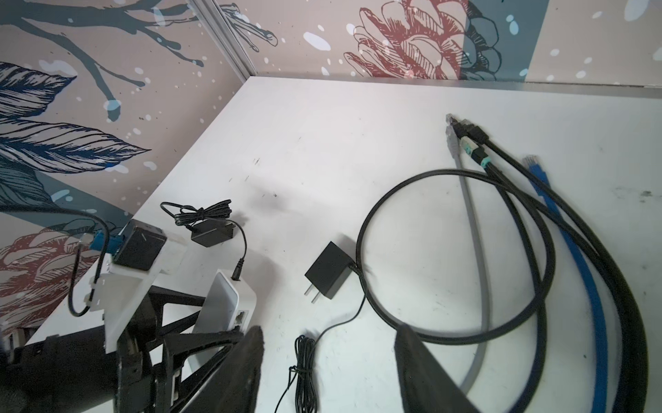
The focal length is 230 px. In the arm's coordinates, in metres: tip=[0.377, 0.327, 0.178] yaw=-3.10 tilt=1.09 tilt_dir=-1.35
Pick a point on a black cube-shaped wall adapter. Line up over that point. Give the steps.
Black cube-shaped wall adapter: at (328, 275)
Going straight down, the gripper lands at: (384, 354)
Gap right in the image ≈ -0.047 m
Gap up in the image ≈ 0.071 m
Image right, in the arm's axes = (cos(yaw), sin(yaw)) = (cos(-3.10), sin(-3.10)) = (-0.999, -0.042)
Image up, in the arm's axes = (-sin(yaw), cos(yaw)) = (0.042, -0.999)
Move = gap right · image right + gap up · image up = -0.047 · (-0.999, -0.042) + 0.071 · (0.042, -0.999) = (0.050, -0.069) m
Goal = tip + move = (0.377, 0.327) + (0.050, -0.069) = (0.427, 0.258) m
Length of the move = √(0.050² + (-0.069)²) = 0.085 m
Already lined up (within 0.02 m)? 0.085 ≥ 0.02, so no
